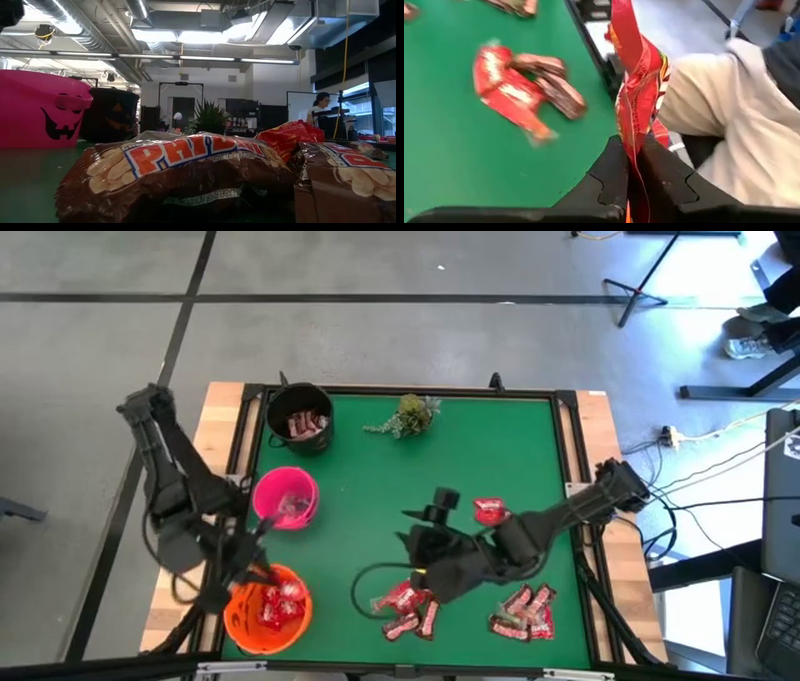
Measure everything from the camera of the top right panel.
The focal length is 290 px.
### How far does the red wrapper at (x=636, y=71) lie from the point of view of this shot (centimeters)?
9.4 cm.

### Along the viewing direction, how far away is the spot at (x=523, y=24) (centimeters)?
52.8 cm.

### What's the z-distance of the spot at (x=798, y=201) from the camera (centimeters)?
55.2 cm.

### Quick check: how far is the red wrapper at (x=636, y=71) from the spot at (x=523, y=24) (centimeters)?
48.7 cm.

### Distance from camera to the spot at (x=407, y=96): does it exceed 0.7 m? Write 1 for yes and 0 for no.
0

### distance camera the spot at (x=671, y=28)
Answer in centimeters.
213.5 cm.

